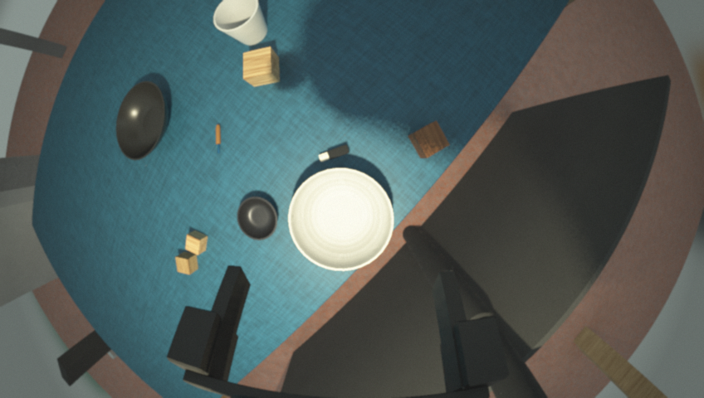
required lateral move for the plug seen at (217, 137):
left
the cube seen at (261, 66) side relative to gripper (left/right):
left
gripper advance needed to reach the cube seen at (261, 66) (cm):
34.1
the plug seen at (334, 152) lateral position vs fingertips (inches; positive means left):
+1.2
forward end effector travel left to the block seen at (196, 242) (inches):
7.9
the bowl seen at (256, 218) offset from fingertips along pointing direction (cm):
24.9
